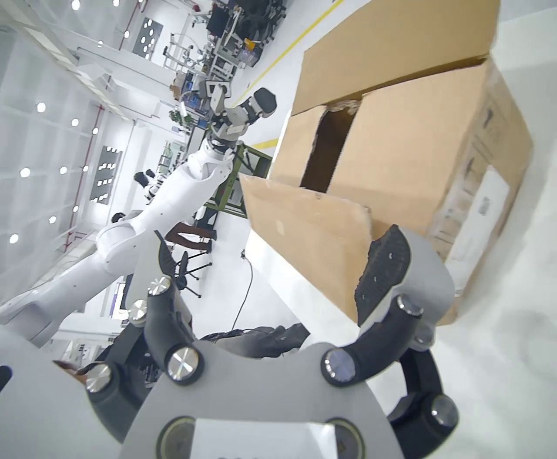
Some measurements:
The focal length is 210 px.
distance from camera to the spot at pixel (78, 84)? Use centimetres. 557.9 cm
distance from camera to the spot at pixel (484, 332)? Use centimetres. 21.2 cm
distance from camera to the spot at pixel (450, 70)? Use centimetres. 15.3 cm
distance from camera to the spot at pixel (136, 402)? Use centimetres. 6.1 cm
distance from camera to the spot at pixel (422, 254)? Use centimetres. 7.5 cm
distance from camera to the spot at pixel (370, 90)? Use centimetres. 23.6 cm
